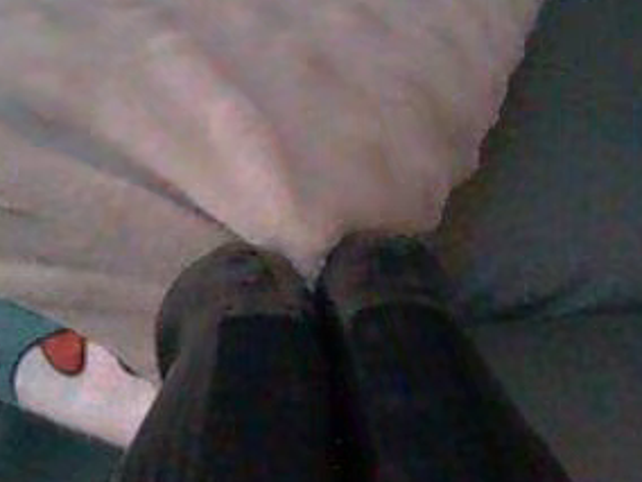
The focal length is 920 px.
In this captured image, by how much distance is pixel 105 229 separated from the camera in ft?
0.375

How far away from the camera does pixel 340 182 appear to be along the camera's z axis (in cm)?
11.0

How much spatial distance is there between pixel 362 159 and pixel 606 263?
0.163m

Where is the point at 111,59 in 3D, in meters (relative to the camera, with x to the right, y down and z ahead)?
(-0.029, -0.025, 0.124)

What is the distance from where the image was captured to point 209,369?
6.7 cm

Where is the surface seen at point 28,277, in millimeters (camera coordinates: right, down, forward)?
(-39, 5, 118)

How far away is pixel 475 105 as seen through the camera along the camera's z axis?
0.210 m

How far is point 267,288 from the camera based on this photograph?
3.18 inches

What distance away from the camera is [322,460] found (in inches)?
2.48

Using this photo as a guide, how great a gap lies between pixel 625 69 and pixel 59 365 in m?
0.254

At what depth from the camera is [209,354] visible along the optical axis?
6.9cm

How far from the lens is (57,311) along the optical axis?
116 mm

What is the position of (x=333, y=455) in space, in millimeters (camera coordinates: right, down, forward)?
(1, 15, 66)

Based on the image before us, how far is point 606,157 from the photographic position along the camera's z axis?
0.285 meters
